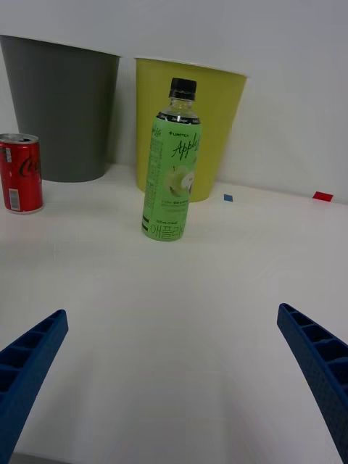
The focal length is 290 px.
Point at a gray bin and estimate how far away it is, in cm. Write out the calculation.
Pixel: (69, 102)
Endpoints: (43, 177), (60, 44)
Size in the image = √((60 − 43)² + (177 − 44)²) = 134 px
True size ≈ 22.6 cm
Distance from the camera = focal length × true size / size in the image = 290 × 22.6 / 134 = 48.9 cm
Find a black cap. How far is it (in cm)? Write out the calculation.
Pixel: (184, 89)
Endpoints: (171, 86), (195, 91)
Size in the image = √((195 − 171)² + (91 − 86)²) = 25 px
True size ≈ 2.9 cm
Distance from the camera = focal length × true size / size in the image = 290 × 2.9 / 25 = 33.6 cm
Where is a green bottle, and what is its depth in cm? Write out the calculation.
Pixel: (175, 138)
Endpoints: (161, 240), (184, 79)
Size in the image = √((184 − 161)² + (240 − 79)²) = 163 px
True size ≈ 20.6 cm
Distance from the camera = focal length × true size / size in the image = 290 × 20.6 / 163 = 36.7 cm
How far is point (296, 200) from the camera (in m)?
0.665
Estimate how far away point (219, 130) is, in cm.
49.2
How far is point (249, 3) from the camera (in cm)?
53.3
